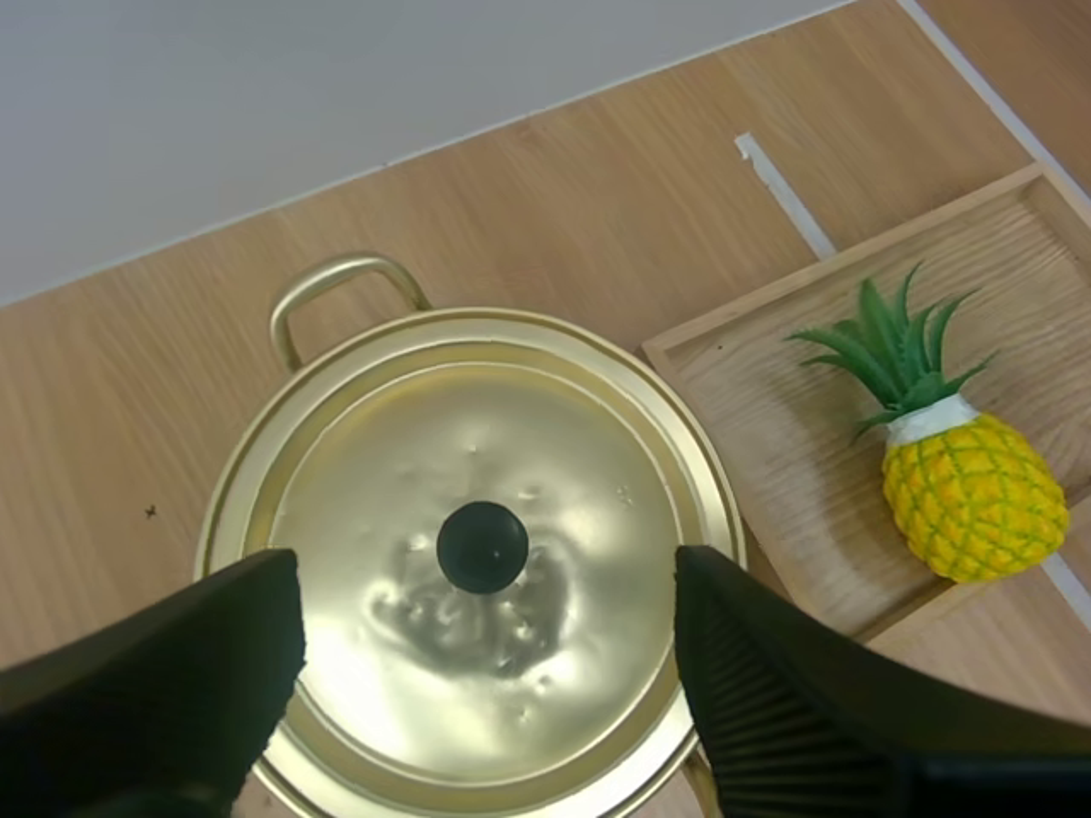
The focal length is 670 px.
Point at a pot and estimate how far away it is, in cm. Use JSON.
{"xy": [483, 481], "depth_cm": 21.7}
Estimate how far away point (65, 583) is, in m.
0.260
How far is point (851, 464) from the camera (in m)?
0.305
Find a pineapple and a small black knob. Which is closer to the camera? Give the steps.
Pineapple: at (975, 498), depth ~ 24.8 cm
Small black knob: at (483, 546), depth ~ 18.4 cm
Comparison: 18.4 < 24.8
Closer: small black knob
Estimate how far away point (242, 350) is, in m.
0.299
